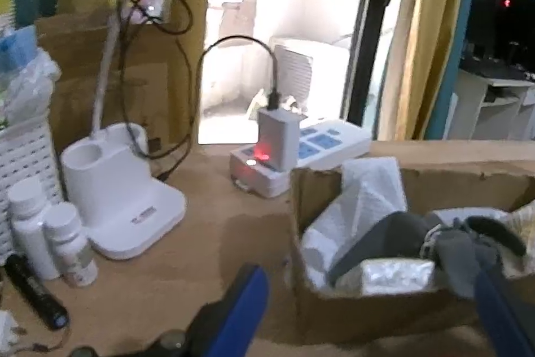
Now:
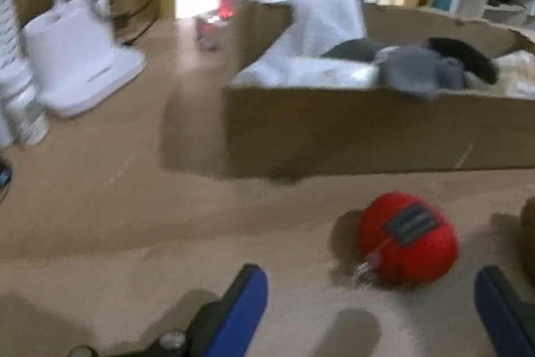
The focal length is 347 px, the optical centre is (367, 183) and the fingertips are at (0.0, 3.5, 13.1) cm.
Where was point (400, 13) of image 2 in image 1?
[432, 176]
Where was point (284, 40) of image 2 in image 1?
[335, 210]
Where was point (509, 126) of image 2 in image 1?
[532, 286]
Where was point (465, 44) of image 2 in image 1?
[498, 222]
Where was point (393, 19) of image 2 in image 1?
[427, 182]
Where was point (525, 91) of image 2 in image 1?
out of view
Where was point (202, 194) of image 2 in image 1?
out of view
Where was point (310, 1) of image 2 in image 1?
[358, 172]
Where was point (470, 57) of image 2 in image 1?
[501, 233]
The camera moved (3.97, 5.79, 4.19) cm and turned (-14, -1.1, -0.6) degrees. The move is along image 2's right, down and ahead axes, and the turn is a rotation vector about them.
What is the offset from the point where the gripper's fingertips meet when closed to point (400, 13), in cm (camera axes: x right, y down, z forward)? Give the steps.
In image 1: (432, 176)
Lens distortion: too large to triangulate
Depth by eye ≈ 25.9 cm
Right of the camera ≈ 2.7 cm
Down from the camera ≈ -13.9 cm
Offset = (right, down, depth) − fingertips = (2.7, -13.9, 25.9) − (0.0, 3.5, 13.1) = (2.7, -17.4, 12.8) cm
Would closing now pinch that exact spot? no
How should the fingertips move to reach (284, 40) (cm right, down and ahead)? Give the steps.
In image 1: (335, 210)
Lens distortion: too large to triangulate
Depth by eye ≈ 23.3 cm
Right of the camera ≈ -6.0 cm
Down from the camera ≈ -10.4 cm
Offset = (right, down, depth) − fingertips = (-6.0, -10.4, 23.3) − (0.0, 3.5, 13.1) = (-6.0, -13.9, 10.2) cm
Would closing now pinch that exact spot? no
